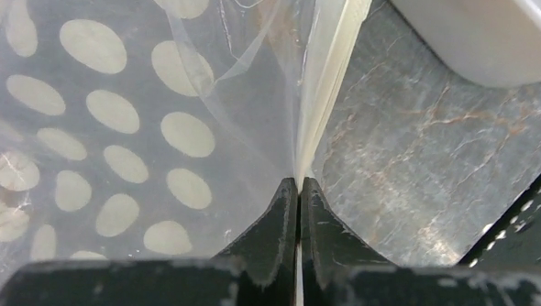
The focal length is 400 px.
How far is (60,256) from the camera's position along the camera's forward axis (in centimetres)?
28.9

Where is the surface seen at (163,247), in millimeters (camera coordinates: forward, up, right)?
(291, -67, -75)

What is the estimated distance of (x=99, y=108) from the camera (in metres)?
0.297

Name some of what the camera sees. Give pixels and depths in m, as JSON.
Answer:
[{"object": "zipper", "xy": [337, 47], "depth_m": 0.127}]

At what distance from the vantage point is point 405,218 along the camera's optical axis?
0.301 metres

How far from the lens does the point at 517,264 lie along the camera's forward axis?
0.987ft

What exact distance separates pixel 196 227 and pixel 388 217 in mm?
144

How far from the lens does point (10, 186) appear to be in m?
0.290

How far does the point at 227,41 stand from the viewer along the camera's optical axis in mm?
301

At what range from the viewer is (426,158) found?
304mm

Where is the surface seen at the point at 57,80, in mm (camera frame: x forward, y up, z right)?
(297, 53, -153)

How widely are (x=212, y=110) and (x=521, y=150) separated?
0.824 ft

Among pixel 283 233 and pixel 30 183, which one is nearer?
pixel 283 233

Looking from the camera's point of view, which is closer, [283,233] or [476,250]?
[283,233]

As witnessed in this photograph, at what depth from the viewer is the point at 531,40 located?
0.661 ft

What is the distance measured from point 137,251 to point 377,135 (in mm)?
196

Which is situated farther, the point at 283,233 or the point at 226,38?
the point at 226,38

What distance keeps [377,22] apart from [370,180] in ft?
0.418
